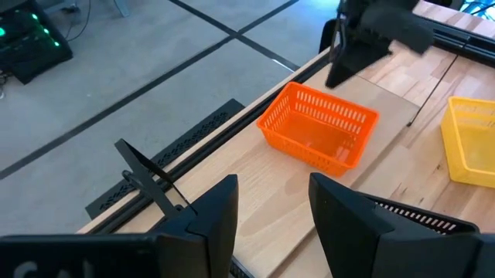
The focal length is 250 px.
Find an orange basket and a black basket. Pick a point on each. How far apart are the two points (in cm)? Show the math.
Orange basket: at (315, 126), depth ≈ 44.4 cm
Black basket: at (445, 225), depth ≈ 33.7 cm
Difference across the image ≈ 20.7 cm
Depth difference = 44.4 - 33.7 = 10.7 cm
Straight-line distance = √(difference across the image² + depth difference²) = √(20.7² + 10.7²) = 23.3 cm
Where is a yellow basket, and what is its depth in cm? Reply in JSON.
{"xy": [468, 122], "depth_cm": 46.1}
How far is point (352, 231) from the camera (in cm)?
7.0
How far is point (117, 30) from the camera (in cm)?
246.5
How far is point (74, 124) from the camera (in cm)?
175.7
